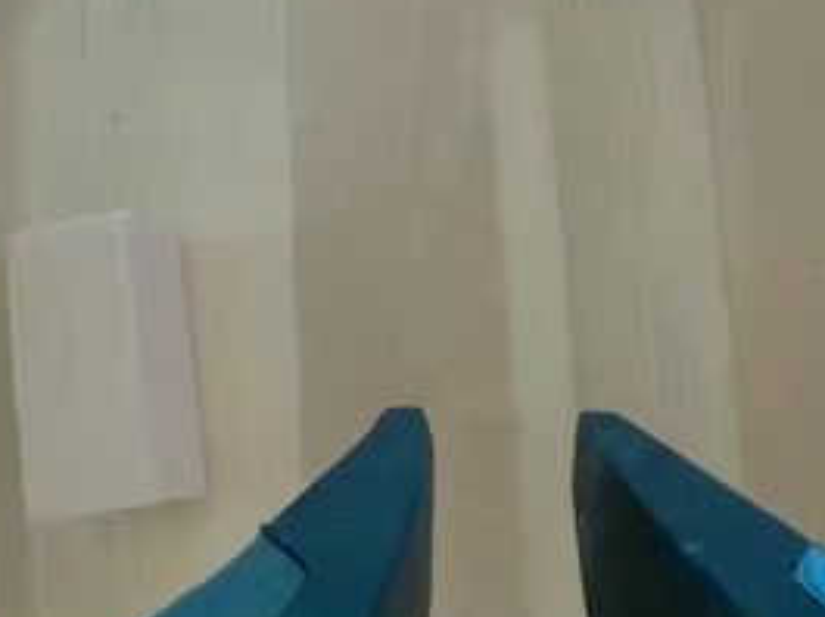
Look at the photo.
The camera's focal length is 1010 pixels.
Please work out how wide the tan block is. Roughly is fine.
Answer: 4 cm
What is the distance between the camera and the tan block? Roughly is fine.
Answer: 20 cm
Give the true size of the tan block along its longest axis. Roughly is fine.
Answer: 6 cm
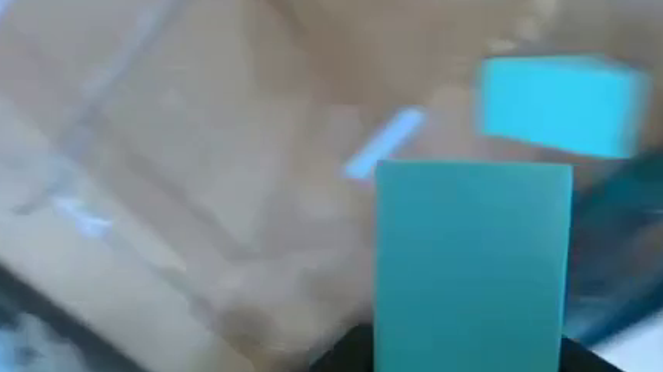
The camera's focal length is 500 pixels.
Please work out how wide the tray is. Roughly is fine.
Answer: 4 cm
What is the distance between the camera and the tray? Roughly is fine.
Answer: 20 cm
